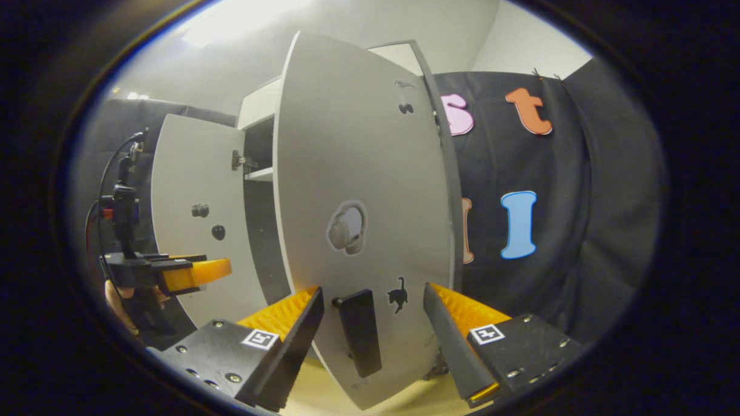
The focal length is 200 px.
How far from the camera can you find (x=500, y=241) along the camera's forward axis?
1.912 ft

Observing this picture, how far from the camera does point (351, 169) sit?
0.18 metres

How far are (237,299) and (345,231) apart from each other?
1.601ft

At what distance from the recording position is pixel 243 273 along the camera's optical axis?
44.0cm

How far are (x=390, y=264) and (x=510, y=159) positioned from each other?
0.66 meters

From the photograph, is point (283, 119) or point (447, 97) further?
point (447, 97)

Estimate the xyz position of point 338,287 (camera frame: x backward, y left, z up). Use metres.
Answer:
(-0.161, 0.028, -0.082)

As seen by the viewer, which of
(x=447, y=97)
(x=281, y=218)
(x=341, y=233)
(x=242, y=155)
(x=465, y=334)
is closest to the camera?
(x=465, y=334)

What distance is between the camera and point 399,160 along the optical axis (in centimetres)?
22.1

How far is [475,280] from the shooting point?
62.9 cm

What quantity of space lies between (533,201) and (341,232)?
685 millimetres

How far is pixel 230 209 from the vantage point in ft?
1.42

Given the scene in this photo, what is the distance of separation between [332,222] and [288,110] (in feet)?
0.38

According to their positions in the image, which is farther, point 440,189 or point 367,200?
point 440,189

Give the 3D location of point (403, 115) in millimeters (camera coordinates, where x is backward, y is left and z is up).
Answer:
(-235, -45, 142)

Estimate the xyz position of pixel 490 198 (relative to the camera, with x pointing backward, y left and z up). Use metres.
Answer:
(-0.602, -0.431, 0.037)

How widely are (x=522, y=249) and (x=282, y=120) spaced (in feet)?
2.55

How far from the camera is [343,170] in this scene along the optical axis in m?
0.17

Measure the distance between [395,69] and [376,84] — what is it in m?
0.09

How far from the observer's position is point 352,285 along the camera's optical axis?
171 mm

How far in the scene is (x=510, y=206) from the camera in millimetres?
557

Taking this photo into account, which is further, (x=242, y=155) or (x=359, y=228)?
(x=242, y=155)

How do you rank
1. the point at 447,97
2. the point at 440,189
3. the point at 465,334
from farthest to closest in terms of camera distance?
the point at 447,97
the point at 440,189
the point at 465,334
